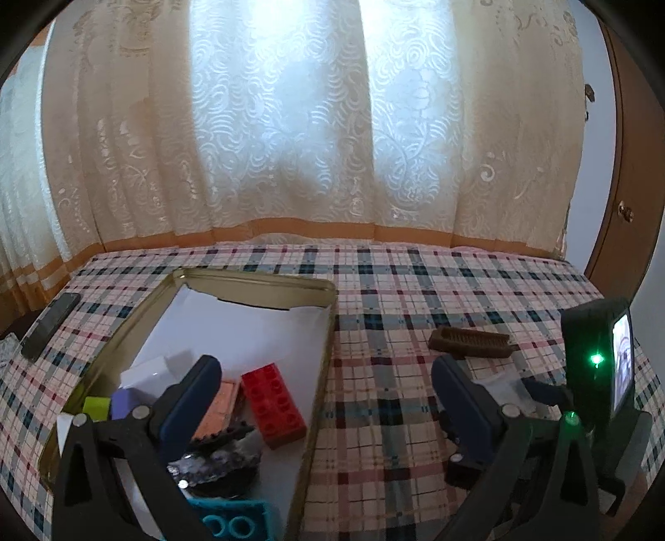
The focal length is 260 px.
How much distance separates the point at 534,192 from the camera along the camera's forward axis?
335 millimetres

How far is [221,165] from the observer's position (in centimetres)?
34.0

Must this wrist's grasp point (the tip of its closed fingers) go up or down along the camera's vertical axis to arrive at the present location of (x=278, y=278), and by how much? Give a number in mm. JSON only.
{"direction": "up", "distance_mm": 42}

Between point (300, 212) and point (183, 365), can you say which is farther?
point (300, 212)

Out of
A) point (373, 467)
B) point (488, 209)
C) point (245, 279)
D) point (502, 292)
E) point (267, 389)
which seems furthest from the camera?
point (488, 209)

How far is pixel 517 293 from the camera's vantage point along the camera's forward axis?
1.043 feet

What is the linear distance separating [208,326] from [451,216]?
409 millimetres

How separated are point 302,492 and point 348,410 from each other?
8.6cm

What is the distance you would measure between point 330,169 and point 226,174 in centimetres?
16.4

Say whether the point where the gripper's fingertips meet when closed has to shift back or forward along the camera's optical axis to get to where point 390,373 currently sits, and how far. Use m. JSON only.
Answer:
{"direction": "forward", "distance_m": 0.088}

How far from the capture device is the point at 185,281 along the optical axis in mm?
277

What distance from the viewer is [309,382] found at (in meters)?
0.205

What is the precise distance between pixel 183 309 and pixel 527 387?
1.241 feet

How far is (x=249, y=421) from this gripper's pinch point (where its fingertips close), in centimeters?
9.3

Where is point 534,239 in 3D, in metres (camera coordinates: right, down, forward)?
(0.450, -0.096, 0.402)

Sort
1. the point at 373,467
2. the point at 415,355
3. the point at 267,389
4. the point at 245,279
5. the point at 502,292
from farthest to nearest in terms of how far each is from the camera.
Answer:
the point at 502,292 > the point at 245,279 > the point at 415,355 > the point at 267,389 > the point at 373,467

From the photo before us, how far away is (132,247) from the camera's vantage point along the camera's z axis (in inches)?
16.62

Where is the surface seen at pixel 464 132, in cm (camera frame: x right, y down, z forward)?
(21.8, -23.7, 30.1)

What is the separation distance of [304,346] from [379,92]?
34.8 cm

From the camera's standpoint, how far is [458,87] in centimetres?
24.9

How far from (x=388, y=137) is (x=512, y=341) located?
0.324 metres

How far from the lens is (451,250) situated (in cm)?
41.5

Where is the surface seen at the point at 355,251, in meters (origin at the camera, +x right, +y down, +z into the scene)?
(0.048, -0.053, 0.403)

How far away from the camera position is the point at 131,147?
11.80 inches

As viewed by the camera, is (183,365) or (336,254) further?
(336,254)

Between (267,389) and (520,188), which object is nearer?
(267,389)

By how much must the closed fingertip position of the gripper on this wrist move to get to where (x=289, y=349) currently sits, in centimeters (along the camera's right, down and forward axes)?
(-3.4, 2.6, 10.4)
